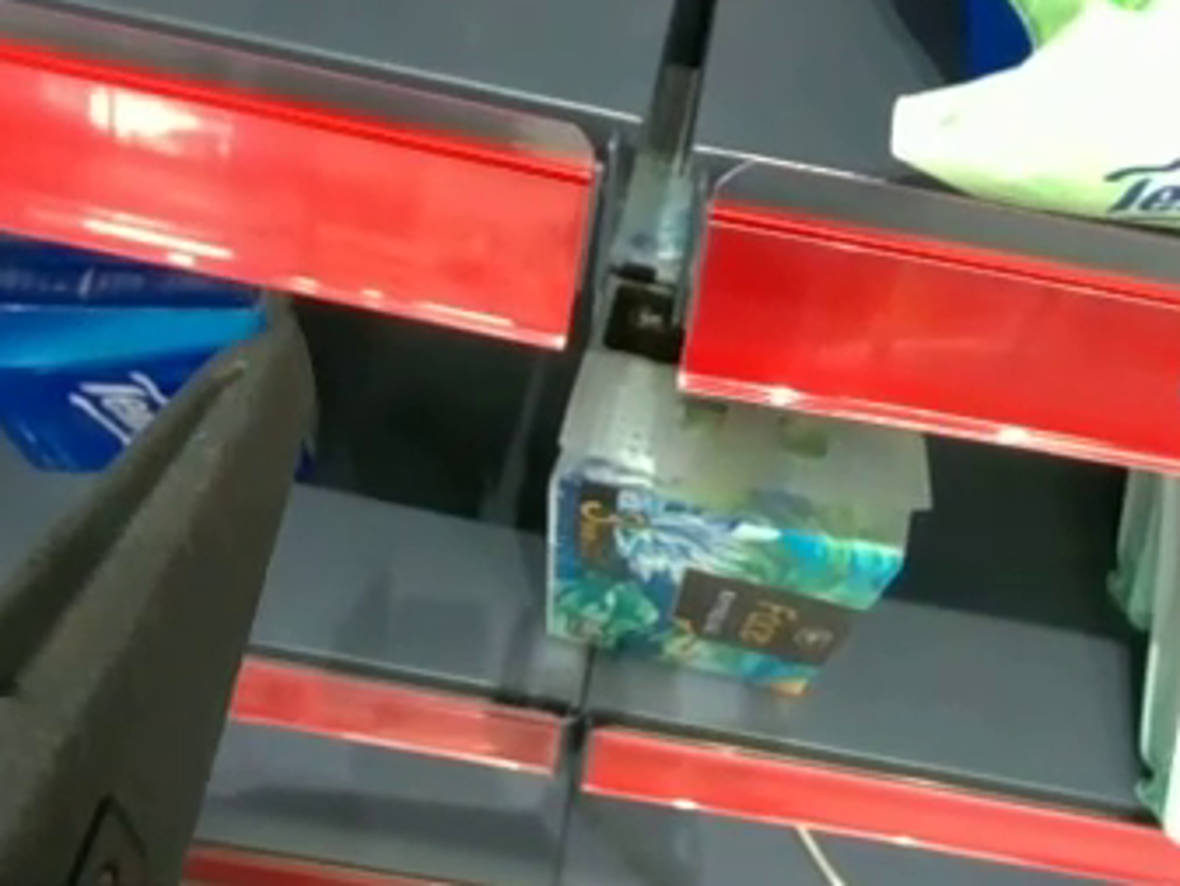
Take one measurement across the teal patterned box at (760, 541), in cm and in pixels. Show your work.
True size ≈ 13.5 cm
Opposite edges: (554, 484), (892, 578)
Size in the image = √((892 − 554)² + (578 − 484)²) = 351 px
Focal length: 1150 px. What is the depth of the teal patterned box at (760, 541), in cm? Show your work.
Depth = focal length × true size / size in the image = 1150 × 13.5 / 351 = 44.2 cm
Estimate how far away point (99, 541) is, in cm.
8.9
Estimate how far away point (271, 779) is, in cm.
84.3
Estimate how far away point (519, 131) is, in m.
0.224
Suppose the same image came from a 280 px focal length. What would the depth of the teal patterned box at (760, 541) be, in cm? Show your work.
Depth = focal length × true size / size in the image = 280 × 13.5 / 351 = 10.8 cm
